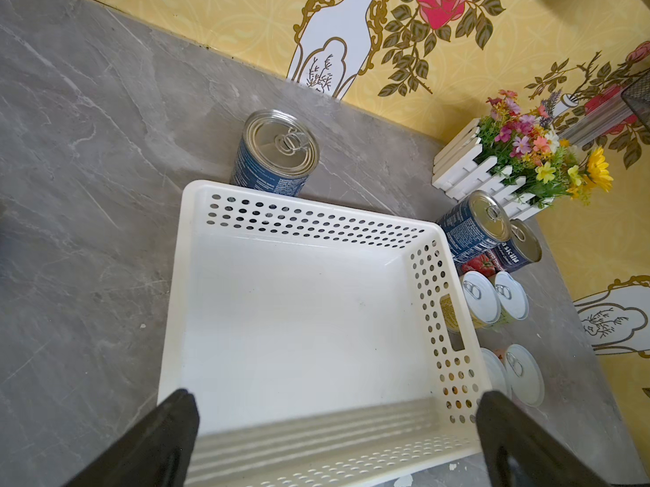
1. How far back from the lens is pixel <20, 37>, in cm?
35.7 cm.
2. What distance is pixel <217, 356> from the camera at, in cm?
30.8 cm.
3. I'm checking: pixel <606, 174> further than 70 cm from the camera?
No.
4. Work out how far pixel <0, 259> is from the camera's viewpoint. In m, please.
0.267 m.
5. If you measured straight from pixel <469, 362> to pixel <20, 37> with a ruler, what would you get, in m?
0.650 m.
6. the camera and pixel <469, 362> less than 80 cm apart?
Yes.
